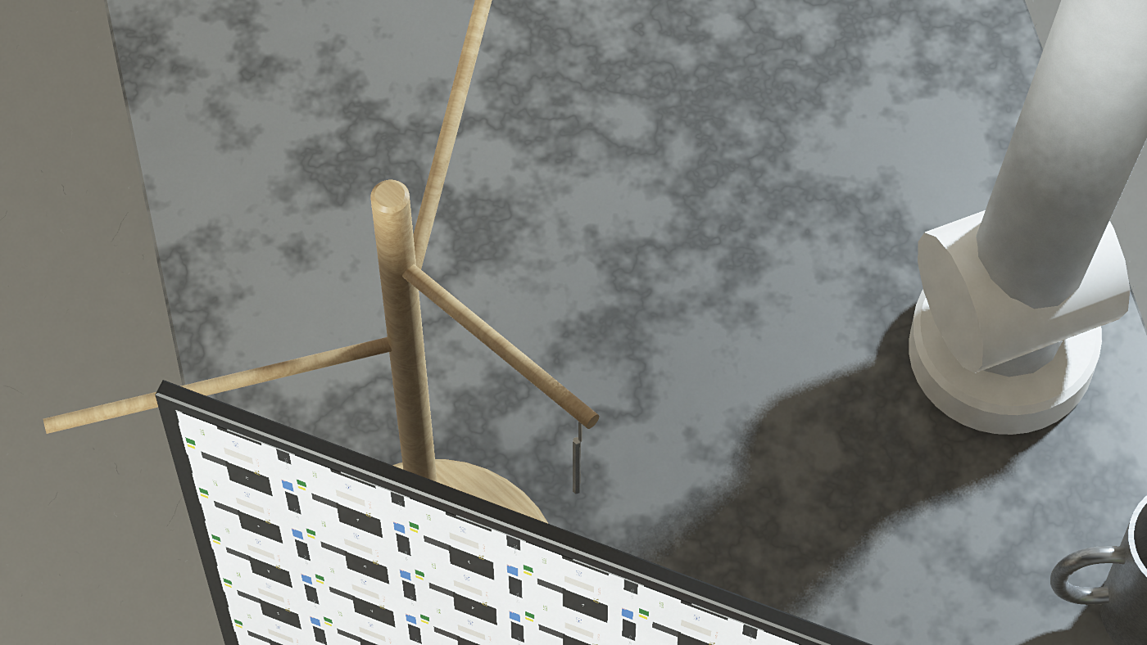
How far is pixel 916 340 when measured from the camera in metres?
1.821

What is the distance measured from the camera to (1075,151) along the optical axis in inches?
60.85

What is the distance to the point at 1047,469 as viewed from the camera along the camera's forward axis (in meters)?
1.817

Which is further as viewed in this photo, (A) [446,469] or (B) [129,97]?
(B) [129,97]

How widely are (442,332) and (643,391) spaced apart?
5.08 inches

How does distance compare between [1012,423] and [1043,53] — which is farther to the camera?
[1012,423]

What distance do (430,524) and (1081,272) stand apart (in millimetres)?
526

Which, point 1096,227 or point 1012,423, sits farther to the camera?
point 1012,423

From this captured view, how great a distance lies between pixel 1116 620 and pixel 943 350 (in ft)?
0.630

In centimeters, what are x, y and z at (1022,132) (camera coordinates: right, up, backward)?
(23.4, 9.9, -158.4)

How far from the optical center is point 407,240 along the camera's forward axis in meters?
1.398

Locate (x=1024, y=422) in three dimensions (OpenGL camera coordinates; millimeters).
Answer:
(269, -60, -1810)

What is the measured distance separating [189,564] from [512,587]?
1322 millimetres

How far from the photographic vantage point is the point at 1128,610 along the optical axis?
1.721 meters

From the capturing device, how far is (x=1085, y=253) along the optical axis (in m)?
1.668

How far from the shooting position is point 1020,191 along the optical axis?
1617mm

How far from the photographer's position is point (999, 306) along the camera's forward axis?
1.717 meters
